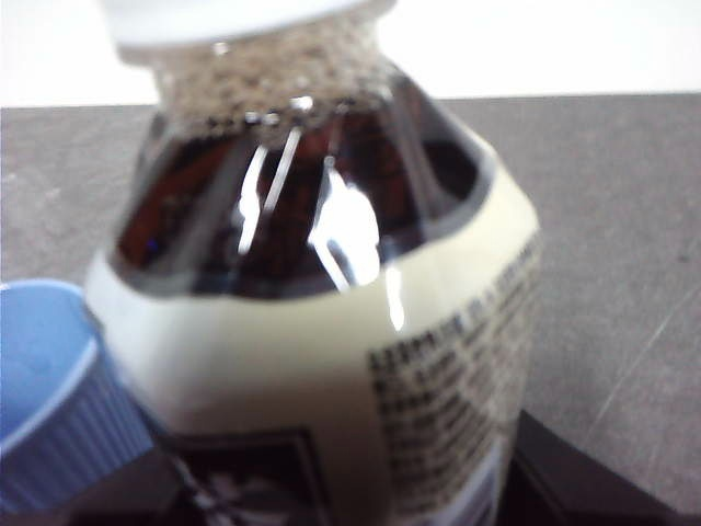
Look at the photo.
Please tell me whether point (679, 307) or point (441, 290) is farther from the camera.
point (679, 307)
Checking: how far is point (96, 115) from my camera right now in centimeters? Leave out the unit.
63.5
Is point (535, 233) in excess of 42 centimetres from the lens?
No.
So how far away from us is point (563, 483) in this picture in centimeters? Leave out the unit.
7.2
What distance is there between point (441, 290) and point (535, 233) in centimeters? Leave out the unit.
29.9
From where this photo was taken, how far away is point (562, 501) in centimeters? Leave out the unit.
6.8
